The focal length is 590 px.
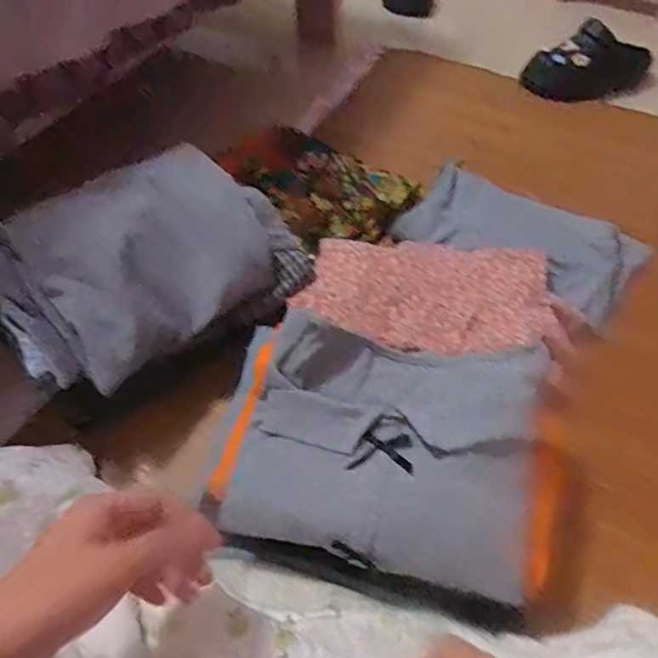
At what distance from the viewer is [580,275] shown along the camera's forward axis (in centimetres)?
72.2

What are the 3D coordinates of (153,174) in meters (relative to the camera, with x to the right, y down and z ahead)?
(-0.181, -0.159, 0.607)

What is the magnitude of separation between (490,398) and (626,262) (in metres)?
0.365

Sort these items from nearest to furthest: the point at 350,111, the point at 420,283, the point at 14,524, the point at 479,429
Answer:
the point at 14,524 → the point at 479,429 → the point at 420,283 → the point at 350,111

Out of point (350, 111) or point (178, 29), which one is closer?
point (178, 29)

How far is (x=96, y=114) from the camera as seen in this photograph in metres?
0.775

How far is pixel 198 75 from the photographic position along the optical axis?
2.938ft

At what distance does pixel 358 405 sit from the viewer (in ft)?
1.712

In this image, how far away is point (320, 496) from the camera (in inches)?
18.95

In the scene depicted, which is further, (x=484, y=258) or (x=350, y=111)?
(x=350, y=111)

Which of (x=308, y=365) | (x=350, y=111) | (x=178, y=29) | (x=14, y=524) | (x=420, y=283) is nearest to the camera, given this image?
(x=14, y=524)

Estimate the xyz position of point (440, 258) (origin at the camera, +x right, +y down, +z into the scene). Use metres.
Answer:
(0.137, -0.087, 0.718)

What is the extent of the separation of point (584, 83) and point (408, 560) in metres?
0.930

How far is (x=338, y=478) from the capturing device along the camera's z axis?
489 millimetres

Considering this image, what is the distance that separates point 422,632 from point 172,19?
79.7 centimetres

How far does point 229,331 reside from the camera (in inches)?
25.73

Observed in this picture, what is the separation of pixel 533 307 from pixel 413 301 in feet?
0.461

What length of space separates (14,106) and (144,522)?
50.7 cm

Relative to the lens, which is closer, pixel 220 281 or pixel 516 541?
pixel 516 541

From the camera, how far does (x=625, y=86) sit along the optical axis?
103.2 centimetres

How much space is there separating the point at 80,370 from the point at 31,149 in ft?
1.009

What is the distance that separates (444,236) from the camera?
777 millimetres

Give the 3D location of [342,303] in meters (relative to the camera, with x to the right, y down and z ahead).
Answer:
(0.015, -0.030, 0.673)
